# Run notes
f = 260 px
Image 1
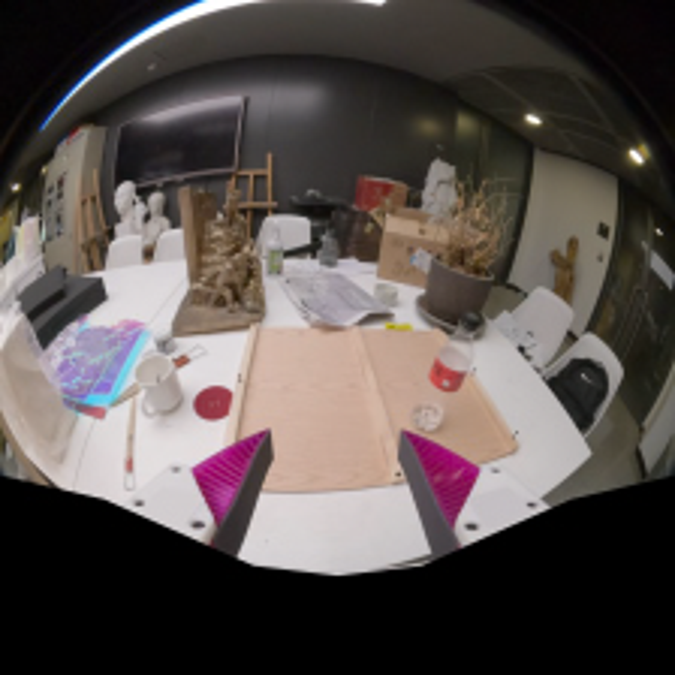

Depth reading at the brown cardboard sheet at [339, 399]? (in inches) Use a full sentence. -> Judging by eye, the brown cardboard sheet at [339, 399] is 20.4 in from the camera.
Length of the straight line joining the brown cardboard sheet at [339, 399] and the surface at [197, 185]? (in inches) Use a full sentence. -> The brown cardboard sheet at [339, 399] and the surface at [197, 185] sit about 100.1 in from each other.
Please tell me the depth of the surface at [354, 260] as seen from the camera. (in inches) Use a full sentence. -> In this image, the depth of the surface at [354, 260] is roughly 50.5 in.
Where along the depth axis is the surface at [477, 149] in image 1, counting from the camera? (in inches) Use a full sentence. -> In camera coordinates, the surface at [477, 149] in image 1 has a depth of 91.0 in.
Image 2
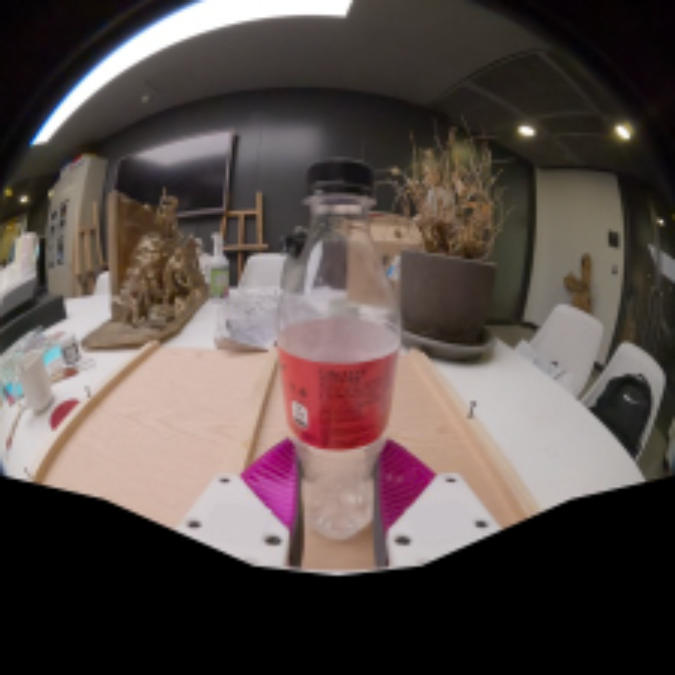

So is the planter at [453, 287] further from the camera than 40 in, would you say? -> nope
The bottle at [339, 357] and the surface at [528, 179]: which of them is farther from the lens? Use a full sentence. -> From the camera's viewpoint, the farther of the bottle at [339, 357] and the surface at [528, 179] is the surface at [528, 179].
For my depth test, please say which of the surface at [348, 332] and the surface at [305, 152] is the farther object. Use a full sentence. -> From the camera's viewpoint, the farther of the surface at [348, 332] and the surface at [305, 152] is the surface at [305, 152].
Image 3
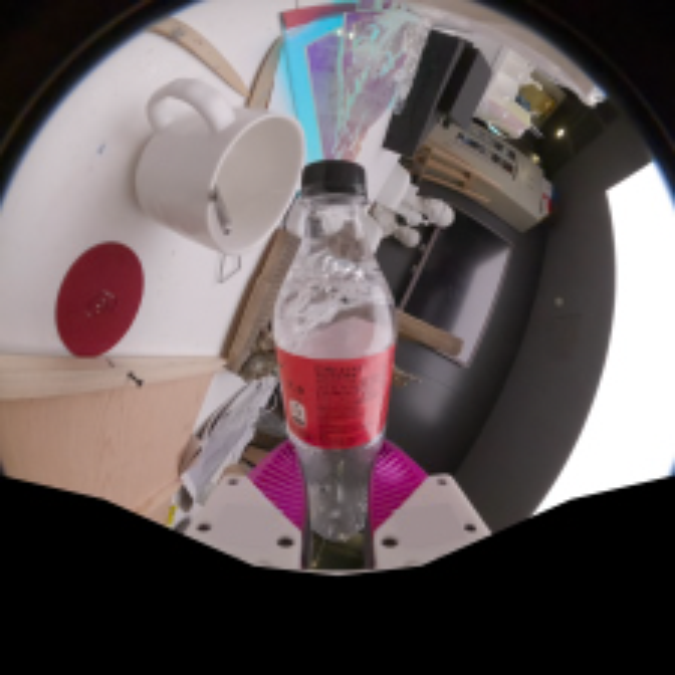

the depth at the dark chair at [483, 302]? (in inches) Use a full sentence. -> The dark chair at [483, 302] sits 92.1 in from the camera.
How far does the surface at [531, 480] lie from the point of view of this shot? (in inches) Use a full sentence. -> Judging by eye, the surface at [531, 480] is 54.9 in from the camera.
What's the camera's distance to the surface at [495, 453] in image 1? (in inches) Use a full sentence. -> The distance between the lens and the surface at [495, 453] in image 1 is 16.1 in.
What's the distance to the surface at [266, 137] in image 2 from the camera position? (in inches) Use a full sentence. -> The depth at the surface at [266, 137] in image 2 is 75.3 in.
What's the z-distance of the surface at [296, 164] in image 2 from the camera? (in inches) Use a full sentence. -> Seen from the camera, the surface at [296, 164] in image 2 lies at a depth of 81.6 in.
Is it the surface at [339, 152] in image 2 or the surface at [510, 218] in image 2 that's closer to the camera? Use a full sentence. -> In the depth comparison of the surface at [339, 152] in image 2 and the surface at [510, 218] in image 2, the closer one is the surface at [339, 152] in image 2.
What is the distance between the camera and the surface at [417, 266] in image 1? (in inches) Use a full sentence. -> The range from the camera to the surface at [417, 266] in image 1 is 40.7 in.
